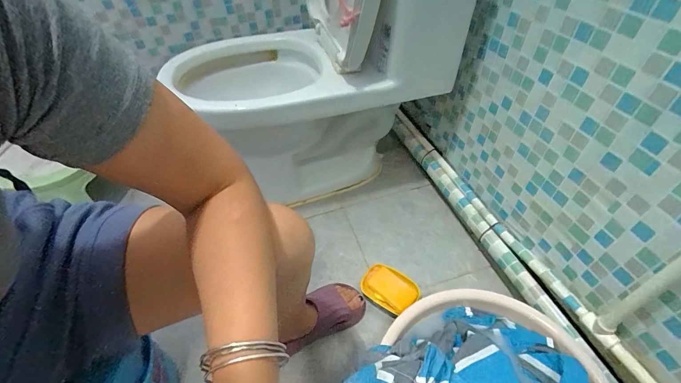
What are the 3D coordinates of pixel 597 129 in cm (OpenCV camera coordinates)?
(41.7, -10.1, 52.2)

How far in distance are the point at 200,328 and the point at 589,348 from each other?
78.1 cm

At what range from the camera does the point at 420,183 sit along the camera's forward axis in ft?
3.191

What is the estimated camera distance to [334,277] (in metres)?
0.802

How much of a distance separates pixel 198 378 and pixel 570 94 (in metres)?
0.884

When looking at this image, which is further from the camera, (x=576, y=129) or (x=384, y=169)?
(x=384, y=169)

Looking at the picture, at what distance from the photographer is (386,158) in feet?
3.466

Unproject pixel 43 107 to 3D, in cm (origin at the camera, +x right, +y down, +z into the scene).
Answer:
(-16.6, -4.7, 18.0)

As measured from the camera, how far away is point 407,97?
2.265ft

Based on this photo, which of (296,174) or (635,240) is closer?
(635,240)

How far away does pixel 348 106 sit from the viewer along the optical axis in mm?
701

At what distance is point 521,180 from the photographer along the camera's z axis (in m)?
0.705

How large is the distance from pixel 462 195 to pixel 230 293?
729 mm

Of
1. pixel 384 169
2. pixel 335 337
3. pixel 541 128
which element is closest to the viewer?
pixel 541 128

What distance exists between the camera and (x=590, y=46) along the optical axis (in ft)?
1.613

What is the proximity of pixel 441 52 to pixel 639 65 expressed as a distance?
0.410 metres

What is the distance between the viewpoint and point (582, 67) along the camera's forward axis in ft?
1.686

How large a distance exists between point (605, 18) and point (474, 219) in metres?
0.472

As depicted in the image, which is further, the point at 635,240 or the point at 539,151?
the point at 539,151

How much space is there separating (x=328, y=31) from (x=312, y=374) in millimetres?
764

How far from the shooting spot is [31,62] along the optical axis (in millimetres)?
167

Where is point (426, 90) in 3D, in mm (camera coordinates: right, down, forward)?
(186, -220, 702)

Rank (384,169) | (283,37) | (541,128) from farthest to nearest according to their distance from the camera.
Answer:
(384,169)
(283,37)
(541,128)
